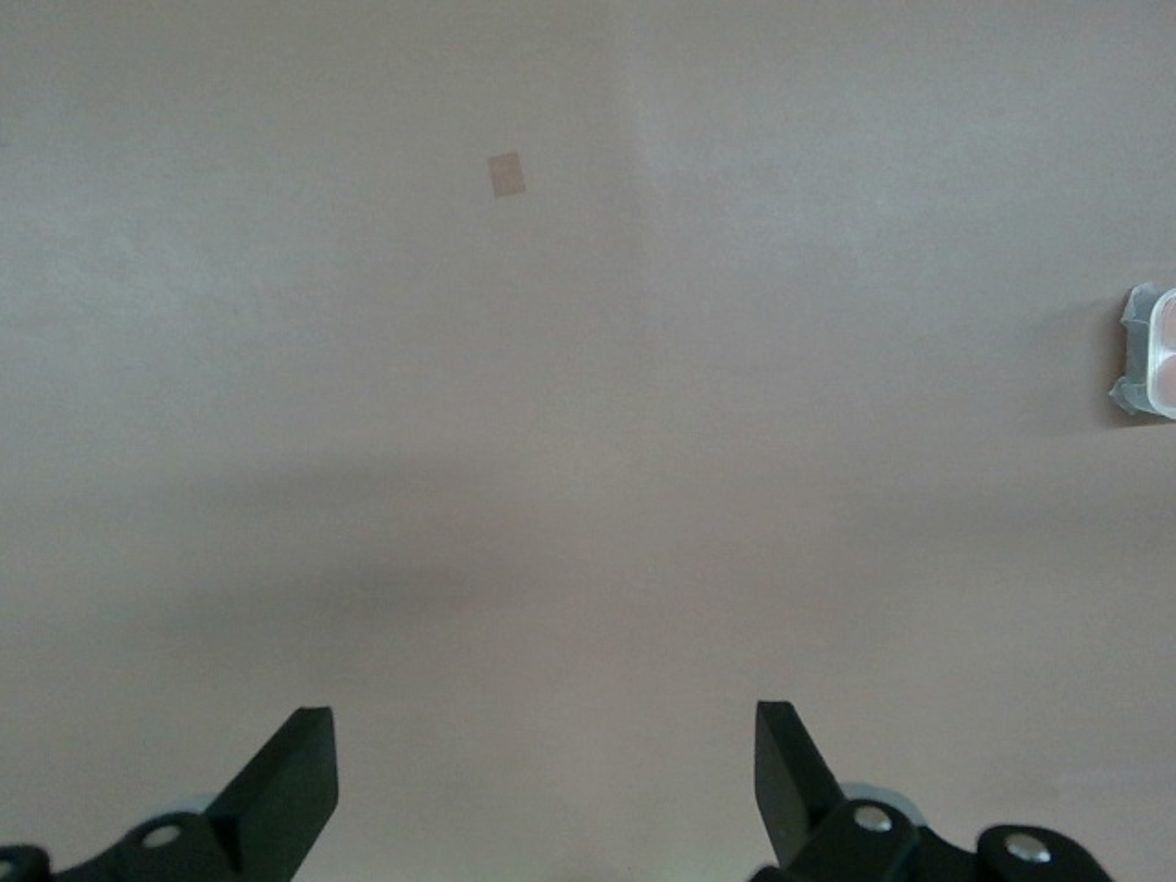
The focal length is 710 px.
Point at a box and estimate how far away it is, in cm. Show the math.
Pixel: (1132, 340)
Edge pixels: (1142, 285), (1142, 414)
Apparent span = 414 - 285 = 129 px
Real span ≈ 10.0 cm
Distance = focal length · real span / apparent span = 710 · 10.0 / 129 = 55.0 cm
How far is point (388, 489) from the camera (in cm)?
57.6
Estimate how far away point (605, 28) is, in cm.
52.0
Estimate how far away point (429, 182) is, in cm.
53.6
